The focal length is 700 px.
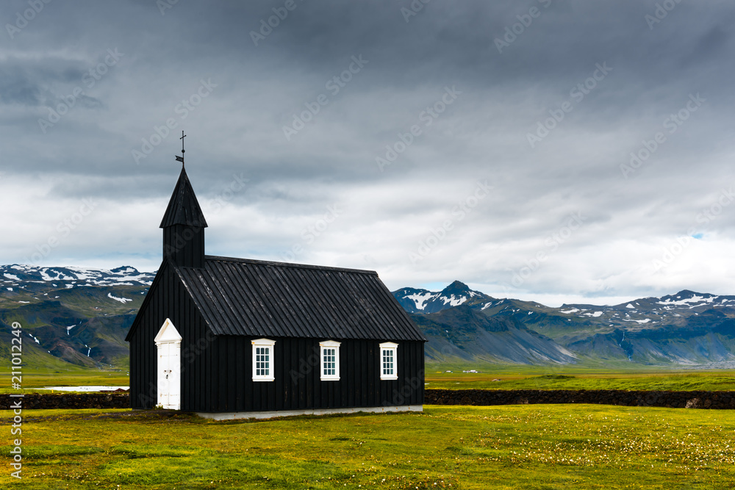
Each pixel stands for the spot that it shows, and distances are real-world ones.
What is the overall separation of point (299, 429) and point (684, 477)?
15697 mm

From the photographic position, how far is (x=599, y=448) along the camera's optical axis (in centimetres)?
2295

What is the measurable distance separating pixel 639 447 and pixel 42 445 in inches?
739

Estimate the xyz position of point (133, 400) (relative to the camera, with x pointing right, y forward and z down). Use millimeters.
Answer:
(-12689, 37938, 8446)

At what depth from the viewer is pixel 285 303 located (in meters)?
37.6

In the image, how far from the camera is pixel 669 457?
20.9 meters

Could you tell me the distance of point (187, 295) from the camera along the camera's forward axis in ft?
112

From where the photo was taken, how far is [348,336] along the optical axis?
37.9 metres

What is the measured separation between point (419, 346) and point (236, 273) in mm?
12002

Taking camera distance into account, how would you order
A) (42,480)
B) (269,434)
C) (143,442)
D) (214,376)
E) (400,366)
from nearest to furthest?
1. (42,480)
2. (143,442)
3. (269,434)
4. (214,376)
5. (400,366)

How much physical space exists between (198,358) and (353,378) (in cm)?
896

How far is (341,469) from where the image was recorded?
17812 mm

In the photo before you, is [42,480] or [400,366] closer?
[42,480]

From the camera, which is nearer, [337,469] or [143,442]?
[337,469]

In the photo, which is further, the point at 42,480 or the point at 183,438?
the point at 183,438

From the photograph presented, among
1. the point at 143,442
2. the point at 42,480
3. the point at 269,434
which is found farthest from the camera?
the point at 269,434

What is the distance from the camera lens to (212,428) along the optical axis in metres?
28.3

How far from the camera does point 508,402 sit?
55.3 meters

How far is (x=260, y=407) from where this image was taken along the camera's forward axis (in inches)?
1336

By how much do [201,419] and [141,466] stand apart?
1480 cm

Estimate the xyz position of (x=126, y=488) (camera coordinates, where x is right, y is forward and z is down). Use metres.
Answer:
(-5.21, 15.16, 5.28)

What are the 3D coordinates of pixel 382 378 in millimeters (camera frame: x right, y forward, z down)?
(847, 39344, 7519)

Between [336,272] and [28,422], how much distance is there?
1992cm
